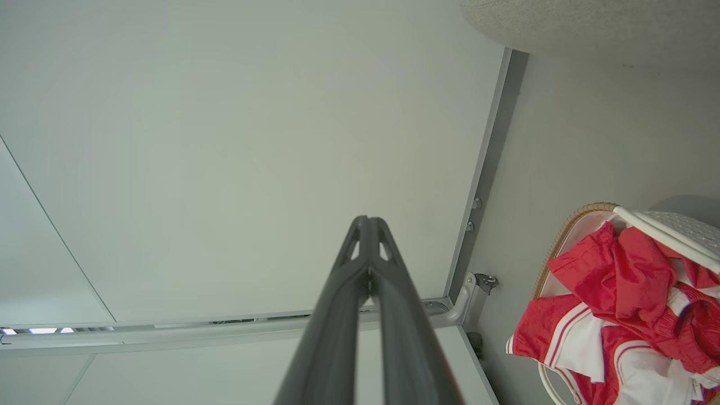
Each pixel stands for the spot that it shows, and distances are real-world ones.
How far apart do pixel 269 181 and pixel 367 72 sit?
0.375 m

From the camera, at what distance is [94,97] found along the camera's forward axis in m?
0.578

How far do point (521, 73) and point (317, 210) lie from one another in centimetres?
65.8

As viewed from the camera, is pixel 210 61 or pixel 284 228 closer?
pixel 210 61

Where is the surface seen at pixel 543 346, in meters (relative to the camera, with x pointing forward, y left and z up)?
(0.468, -0.314, -0.213)

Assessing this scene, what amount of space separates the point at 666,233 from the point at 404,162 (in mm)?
571

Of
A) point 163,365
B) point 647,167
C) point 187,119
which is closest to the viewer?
point 647,167

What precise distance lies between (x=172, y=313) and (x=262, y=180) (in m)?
0.643

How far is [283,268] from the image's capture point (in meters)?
0.914

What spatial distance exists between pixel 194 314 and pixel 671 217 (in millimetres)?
1249

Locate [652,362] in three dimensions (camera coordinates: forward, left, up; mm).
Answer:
(333, -374, -179)

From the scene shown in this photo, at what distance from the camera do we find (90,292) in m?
0.819

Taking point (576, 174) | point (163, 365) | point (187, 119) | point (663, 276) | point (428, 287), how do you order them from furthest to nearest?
1. point (428, 287)
2. point (163, 365)
3. point (187, 119)
4. point (576, 174)
5. point (663, 276)

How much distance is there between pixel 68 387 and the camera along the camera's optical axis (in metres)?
0.722

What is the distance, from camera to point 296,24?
58.2 cm

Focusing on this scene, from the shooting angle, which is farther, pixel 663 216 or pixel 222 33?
pixel 222 33

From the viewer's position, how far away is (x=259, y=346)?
888 mm

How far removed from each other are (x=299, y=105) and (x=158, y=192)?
43.8cm

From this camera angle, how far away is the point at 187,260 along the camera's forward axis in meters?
0.854

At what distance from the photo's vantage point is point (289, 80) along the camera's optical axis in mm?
640

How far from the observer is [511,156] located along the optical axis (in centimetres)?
77.2

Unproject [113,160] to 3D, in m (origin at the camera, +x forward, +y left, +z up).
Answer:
(0.653, 0.609, 0.155)

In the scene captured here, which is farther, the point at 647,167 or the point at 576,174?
the point at 576,174
